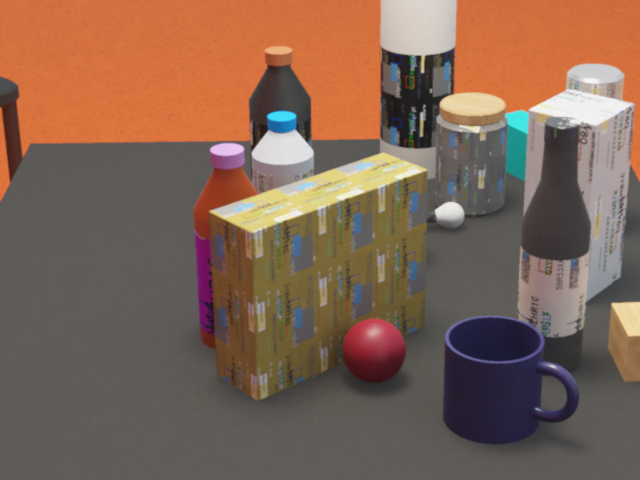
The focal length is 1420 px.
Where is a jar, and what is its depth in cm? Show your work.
Location: (471, 153)
Edges: (470, 217), (472, 93)
Apparent size = sqrt((472 - 470)^2 + (217 - 93)^2) = 124 px
Physical size: about 13.9 cm
Depth = focal length * physical size / apparent size = 1420 * 13.9 / 124 = 159.2 cm
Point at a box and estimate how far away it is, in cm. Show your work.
Location: (316, 270)
Edges: (213, 312), (426, 240)
Apparent size = sqrt((426 - 213)^2 + (312 - 240)^2) = 225 px
Physical size: about 21.4 cm
Depth = focal length * physical size / apparent size = 1420 * 21.4 / 225 = 135.1 cm
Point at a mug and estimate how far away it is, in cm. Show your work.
Location: (498, 387)
Edges: (444, 380), (574, 380)
Apparent size = 574 - 444 = 130 px
Physical size: about 10.7 cm
Depth = focal length * physical size / apparent size = 1420 * 10.7 / 130 = 116.9 cm
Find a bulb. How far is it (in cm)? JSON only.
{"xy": [446, 215], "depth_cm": 155.5}
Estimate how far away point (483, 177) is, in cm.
157.4
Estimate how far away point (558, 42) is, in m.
4.292
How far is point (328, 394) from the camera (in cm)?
125.6
